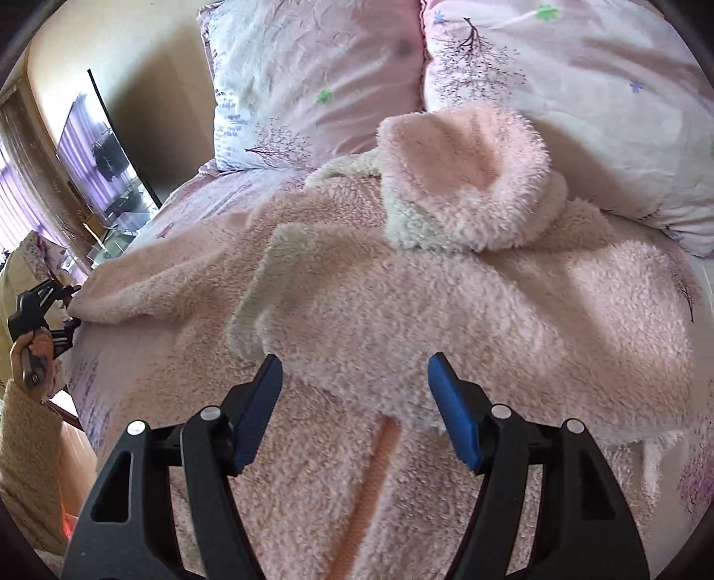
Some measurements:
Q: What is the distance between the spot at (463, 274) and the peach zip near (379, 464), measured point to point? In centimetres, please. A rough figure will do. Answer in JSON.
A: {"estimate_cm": 13}
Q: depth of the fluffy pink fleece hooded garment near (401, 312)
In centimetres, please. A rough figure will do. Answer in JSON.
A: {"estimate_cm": 17}
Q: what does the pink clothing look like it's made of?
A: It looks like a fluffy, fleece-type fabric.
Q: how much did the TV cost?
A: Can't tell from the photo.
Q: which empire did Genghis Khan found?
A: The Mongol Empire
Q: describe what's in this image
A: A fluffy pink garment is laid out on a bed with patterned pillows, with a black gripper in front and a person's hand holding another black gripper device at the left, near a TV and a curtained window.
